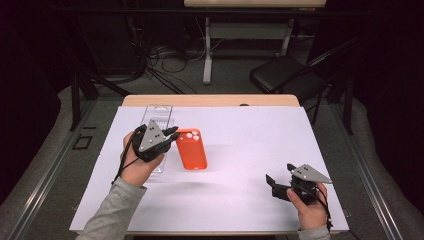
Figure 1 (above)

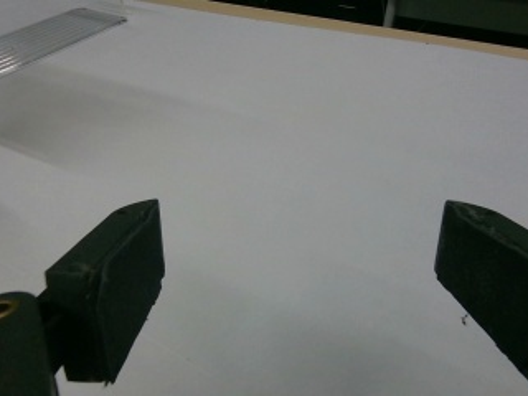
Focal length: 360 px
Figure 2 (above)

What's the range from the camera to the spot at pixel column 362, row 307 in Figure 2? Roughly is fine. 7 in
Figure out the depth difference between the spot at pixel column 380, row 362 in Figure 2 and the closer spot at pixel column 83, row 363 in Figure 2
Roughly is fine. 3 in
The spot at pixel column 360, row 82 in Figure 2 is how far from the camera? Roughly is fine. 13 in
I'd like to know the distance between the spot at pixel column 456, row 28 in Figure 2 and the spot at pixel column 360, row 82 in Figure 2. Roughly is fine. 56 in
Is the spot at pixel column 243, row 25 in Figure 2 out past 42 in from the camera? no
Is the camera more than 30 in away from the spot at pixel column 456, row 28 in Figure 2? yes
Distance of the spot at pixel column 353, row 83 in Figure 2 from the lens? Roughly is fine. 13 in
